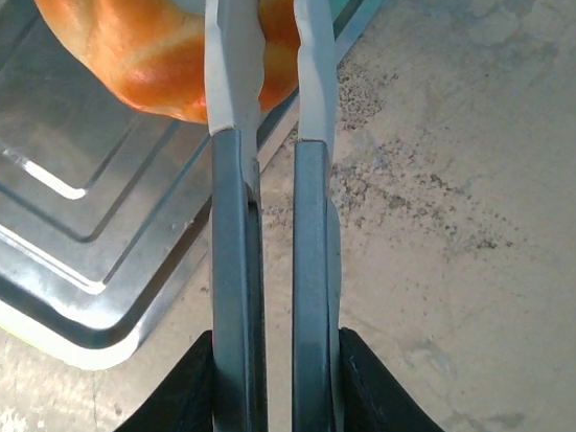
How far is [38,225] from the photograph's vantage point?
0.256 meters

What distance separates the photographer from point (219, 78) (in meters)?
0.098

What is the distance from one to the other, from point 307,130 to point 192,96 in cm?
5.3

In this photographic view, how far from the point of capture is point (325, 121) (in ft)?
0.304

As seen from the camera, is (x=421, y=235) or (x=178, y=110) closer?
(x=178, y=110)

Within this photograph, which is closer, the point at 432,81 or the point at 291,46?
the point at 291,46

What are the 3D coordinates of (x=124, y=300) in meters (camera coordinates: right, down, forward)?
(-0.109, 0.057, 0.270)

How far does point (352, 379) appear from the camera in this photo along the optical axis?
0.243 feet

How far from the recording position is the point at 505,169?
1.047 ft

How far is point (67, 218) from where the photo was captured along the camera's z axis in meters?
0.260

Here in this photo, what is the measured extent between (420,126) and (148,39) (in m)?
0.230

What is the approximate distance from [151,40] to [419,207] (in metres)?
0.237

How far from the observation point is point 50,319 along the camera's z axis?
259 millimetres

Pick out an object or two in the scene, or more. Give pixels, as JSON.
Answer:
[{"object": "ring doughnut", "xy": [128, 36]}]

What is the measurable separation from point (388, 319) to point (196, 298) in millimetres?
142

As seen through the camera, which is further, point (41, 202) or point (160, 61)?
point (41, 202)

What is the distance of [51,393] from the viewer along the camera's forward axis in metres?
0.264

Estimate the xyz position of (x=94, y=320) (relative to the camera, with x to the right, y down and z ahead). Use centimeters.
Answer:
(-12.8, 6.9, 26.7)
